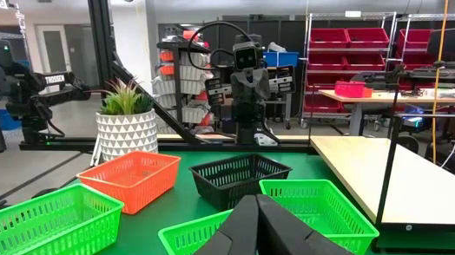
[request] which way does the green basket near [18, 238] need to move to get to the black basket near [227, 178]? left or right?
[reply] right
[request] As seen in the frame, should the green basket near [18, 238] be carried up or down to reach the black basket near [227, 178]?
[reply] up
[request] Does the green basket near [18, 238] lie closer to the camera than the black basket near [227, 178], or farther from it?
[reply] closer
